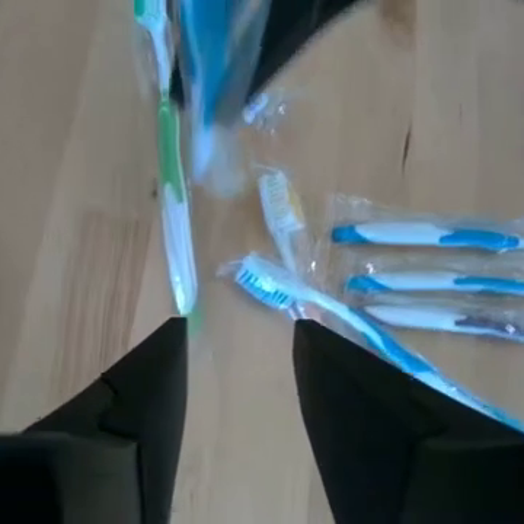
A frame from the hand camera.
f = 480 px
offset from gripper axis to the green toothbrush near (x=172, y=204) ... Left 1.0 inches, up 0.1 inches
